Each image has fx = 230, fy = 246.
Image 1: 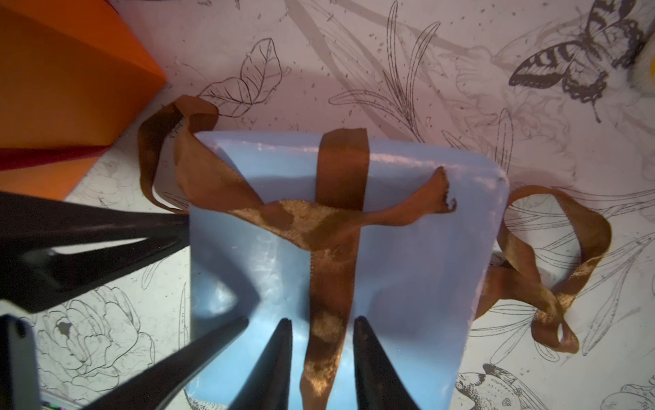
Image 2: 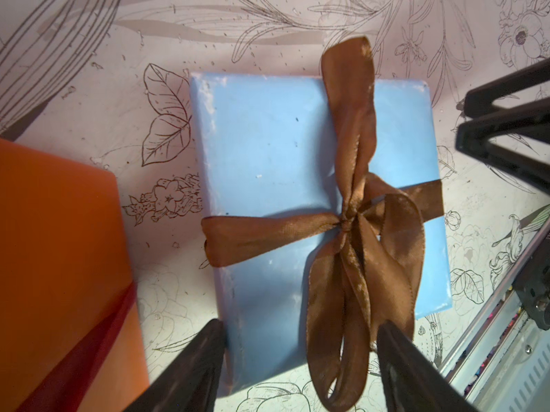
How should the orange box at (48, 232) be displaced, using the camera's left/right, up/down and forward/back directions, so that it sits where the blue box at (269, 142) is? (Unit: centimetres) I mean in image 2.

7.9 centimeters to the right; 3.6 centimeters up; 1.9 centimeters forward.

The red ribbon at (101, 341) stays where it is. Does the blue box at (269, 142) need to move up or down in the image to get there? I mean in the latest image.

Down.

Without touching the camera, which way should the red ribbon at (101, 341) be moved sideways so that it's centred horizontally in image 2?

Right.

